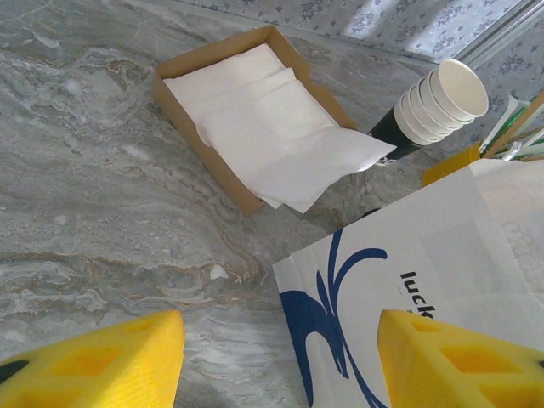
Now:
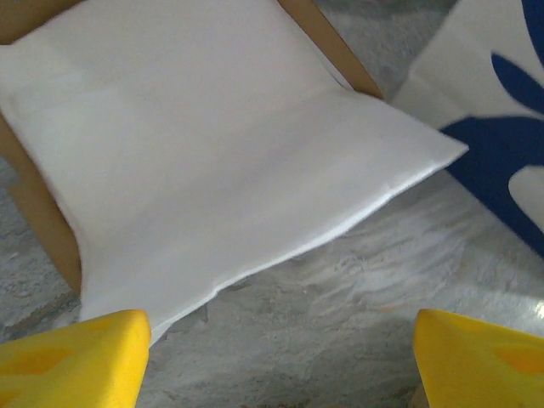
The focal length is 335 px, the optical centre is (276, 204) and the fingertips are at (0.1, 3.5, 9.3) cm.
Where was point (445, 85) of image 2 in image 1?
[300, 271]
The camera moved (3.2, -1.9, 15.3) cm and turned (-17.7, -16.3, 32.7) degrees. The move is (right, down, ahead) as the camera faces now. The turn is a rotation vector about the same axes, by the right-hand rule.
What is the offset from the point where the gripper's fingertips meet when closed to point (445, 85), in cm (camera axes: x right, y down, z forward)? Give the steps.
In image 1: (300, 271)
Lens distortion: small
With the camera's turn undone = (300, 271) rotated by (17.7, 16.3, -32.7) degrees = (401, 119)
Disparity in x = 401 − 445 = -44 px
Pixels from centre = 401 − 276 = 125 px
Depth = (focal length × move right − pixels from centre × move ahead) / disparity = (335 × 3.2 − 125 × 15.3) / (-44) = (1072 − 1912.5) / (-44) = -840.5 / (-44) = 19.1 cm
Right of the camera ≈ 9.8 cm
Down from the camera ≈ -6.9 cm
From the fingertips = (right, down, depth) − fingertips = (9.8, -6.9, 19.1) − (0.1, 3.5, 9.3) = (9.7, -10.4, 9.8) cm
Between the fingers? no
